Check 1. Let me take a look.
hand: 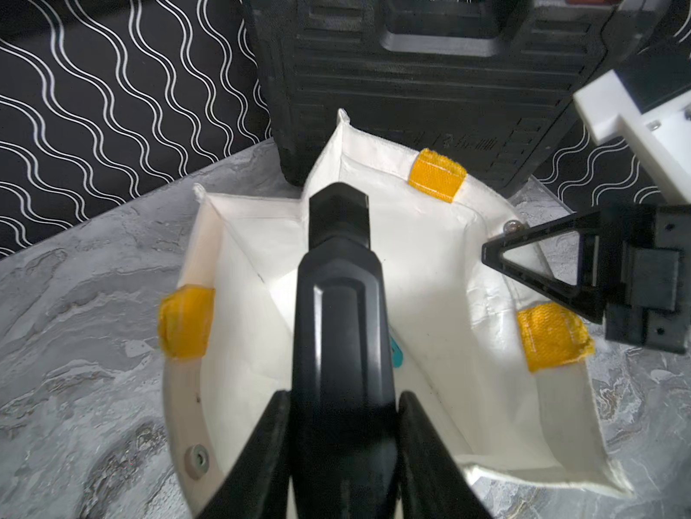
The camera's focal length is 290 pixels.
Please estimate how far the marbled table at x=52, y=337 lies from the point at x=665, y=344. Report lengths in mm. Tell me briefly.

It comes to 583 millimeters.

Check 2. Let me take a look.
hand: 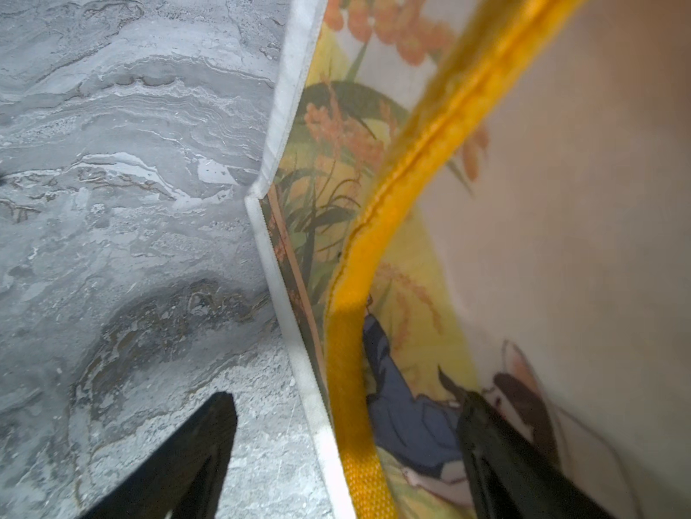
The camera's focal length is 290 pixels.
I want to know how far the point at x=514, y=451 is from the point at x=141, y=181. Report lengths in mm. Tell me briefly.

About 278 millimeters, straight-line.

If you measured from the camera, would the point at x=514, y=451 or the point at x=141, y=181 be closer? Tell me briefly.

The point at x=514, y=451 is closer.

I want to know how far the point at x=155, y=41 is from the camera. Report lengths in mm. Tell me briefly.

Depth: 269 millimeters.

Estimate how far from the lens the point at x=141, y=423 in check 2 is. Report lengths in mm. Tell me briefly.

Estimated at 189 millimeters.

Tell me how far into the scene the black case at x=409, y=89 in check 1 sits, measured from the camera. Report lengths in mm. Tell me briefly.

Around 295 millimeters.

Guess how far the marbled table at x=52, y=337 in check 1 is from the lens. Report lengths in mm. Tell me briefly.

377 millimeters or so.

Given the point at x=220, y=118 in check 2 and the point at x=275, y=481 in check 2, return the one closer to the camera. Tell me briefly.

The point at x=275, y=481 in check 2 is nearer the lens.

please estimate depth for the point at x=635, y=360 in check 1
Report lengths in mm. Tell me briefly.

Close to 373 millimeters.

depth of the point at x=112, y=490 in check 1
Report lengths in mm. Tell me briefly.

The point at x=112, y=490 in check 1 sits about 317 millimeters away.

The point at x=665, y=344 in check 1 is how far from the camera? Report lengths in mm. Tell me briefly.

Its depth is about 141 millimeters.

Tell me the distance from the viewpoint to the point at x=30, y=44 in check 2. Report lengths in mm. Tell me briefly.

It's roughly 252 millimeters from the lens.

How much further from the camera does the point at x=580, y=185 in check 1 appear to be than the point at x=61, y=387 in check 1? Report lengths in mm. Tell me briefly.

It's 110 millimeters deeper.

